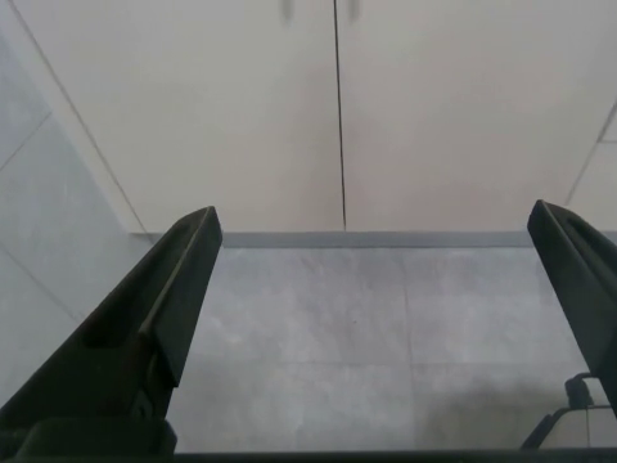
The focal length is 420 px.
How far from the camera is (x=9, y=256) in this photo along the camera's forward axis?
65.0cm

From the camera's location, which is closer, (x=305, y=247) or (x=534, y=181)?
(x=534, y=181)

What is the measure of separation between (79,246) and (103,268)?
0.09 meters

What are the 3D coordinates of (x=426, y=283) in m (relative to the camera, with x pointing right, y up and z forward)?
(0.270, -0.119, 0.939)

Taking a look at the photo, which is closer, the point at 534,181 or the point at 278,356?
the point at 534,181

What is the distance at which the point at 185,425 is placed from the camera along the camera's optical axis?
79.9cm

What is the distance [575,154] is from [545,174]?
0.06m

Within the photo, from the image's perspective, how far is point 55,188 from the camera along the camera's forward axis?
29.32 inches

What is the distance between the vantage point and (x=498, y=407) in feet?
2.46

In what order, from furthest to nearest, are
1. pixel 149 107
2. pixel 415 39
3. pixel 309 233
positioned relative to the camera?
pixel 309 233 → pixel 149 107 → pixel 415 39

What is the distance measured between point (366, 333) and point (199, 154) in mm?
485

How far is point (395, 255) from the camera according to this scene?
1.00 meters

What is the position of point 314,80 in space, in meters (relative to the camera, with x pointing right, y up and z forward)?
(0.010, 0.226, 0.636)

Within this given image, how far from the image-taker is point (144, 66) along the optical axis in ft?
2.13

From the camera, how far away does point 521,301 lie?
2.877 feet

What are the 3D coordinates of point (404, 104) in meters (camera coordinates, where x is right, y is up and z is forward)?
(0.152, 0.199, 0.652)

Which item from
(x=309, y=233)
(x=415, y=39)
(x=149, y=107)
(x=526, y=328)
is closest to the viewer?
(x=415, y=39)

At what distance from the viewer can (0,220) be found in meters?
0.64

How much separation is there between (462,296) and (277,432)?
477 millimetres

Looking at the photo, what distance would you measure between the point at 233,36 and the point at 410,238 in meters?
0.61

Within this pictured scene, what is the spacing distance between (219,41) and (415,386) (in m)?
0.68

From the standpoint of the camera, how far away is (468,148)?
703 mm
